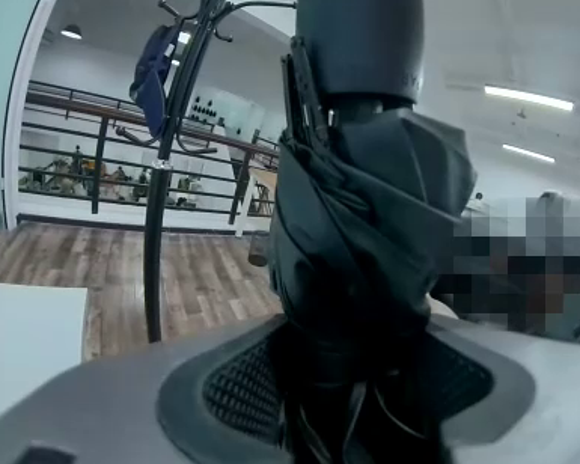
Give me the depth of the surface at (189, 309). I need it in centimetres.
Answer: 144.2 cm.
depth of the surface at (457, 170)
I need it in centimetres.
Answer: 5.8 cm.
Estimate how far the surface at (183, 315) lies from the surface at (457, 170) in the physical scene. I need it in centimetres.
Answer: 160.2 cm.
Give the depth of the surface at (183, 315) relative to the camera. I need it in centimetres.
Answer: 138.4 cm.
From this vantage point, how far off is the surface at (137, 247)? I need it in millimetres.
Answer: 1856 mm.
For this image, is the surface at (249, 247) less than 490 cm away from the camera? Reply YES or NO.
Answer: YES.
